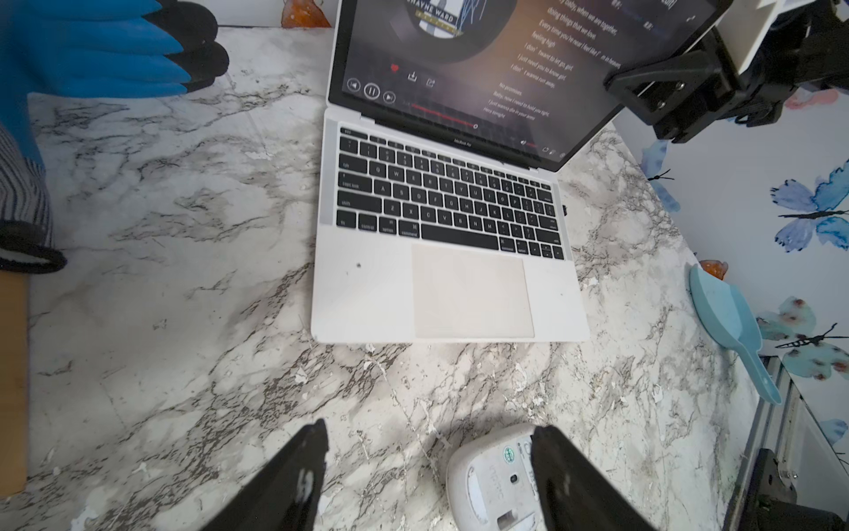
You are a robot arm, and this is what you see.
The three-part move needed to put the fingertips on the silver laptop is 4 centimeters right, 10 centimeters up and 27 centimeters forward.
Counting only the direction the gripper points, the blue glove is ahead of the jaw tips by 17 centimeters.
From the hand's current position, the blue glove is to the left.
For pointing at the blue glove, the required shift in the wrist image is up.
